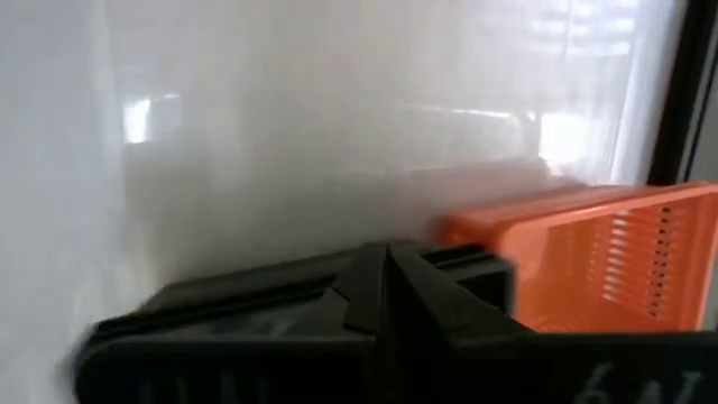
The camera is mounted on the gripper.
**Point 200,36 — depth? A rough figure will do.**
Looks like 16 centimetres.

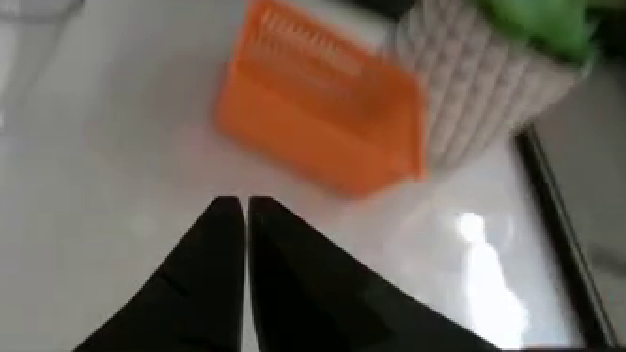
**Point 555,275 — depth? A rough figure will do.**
Looks like 56 centimetres.

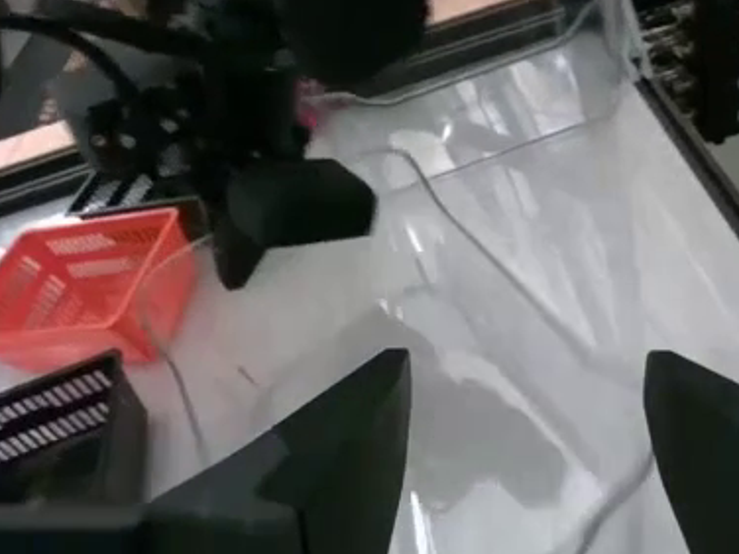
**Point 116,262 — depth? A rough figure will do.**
Looks like 55 centimetres.

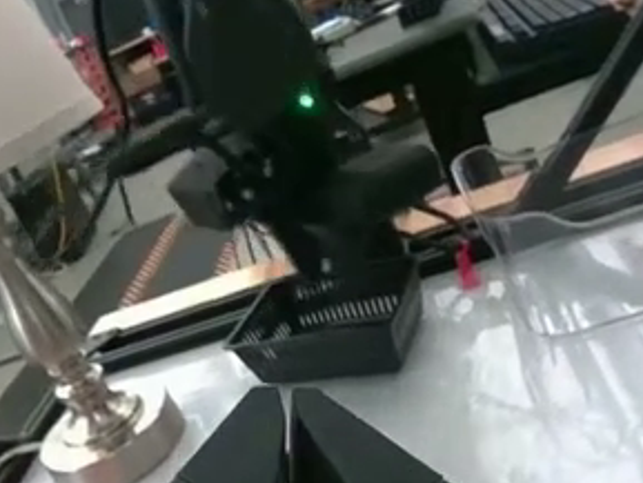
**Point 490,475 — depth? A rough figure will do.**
Looks like 44 centimetres.

